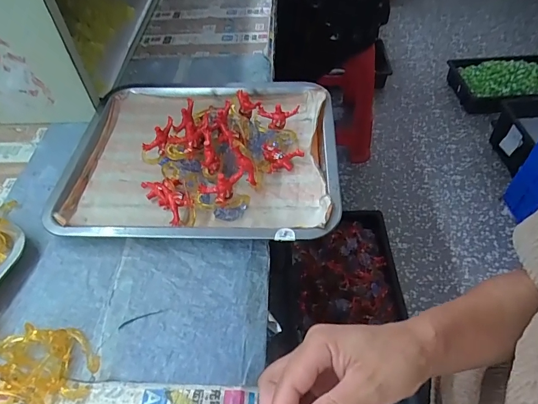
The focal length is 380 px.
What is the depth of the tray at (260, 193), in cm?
46.2
